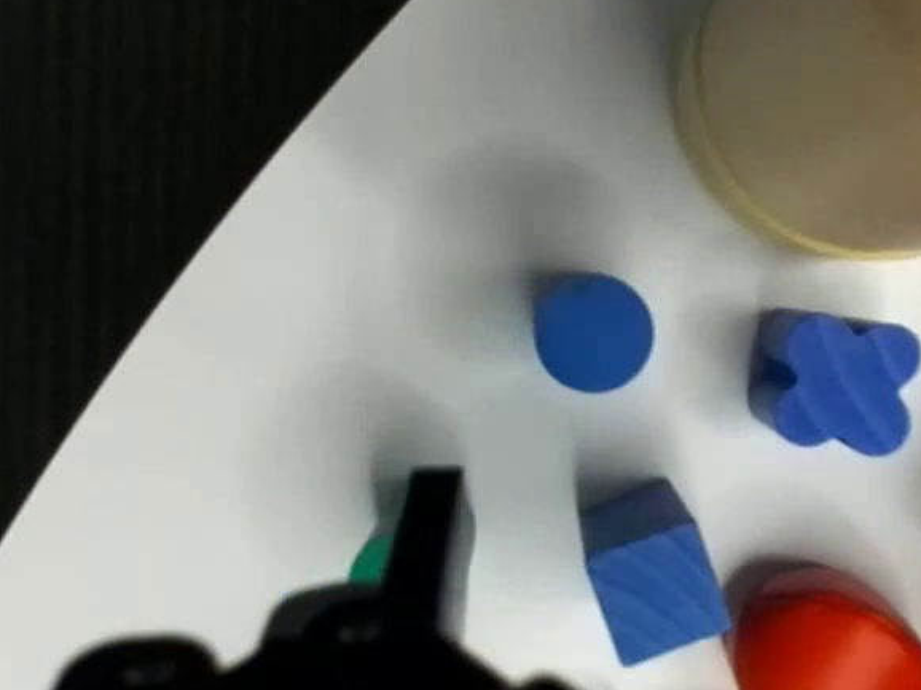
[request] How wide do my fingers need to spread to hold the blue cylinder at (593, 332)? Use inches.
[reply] around 1.1 in
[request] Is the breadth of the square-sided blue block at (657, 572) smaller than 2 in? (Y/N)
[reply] Y
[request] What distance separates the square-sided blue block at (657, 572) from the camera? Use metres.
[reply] around 0.290 m
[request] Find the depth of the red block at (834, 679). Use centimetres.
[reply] around 30.8 cm
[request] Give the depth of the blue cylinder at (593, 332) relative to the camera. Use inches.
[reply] around 11.1 in
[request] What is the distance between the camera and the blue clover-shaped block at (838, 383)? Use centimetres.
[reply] around 30.6 cm
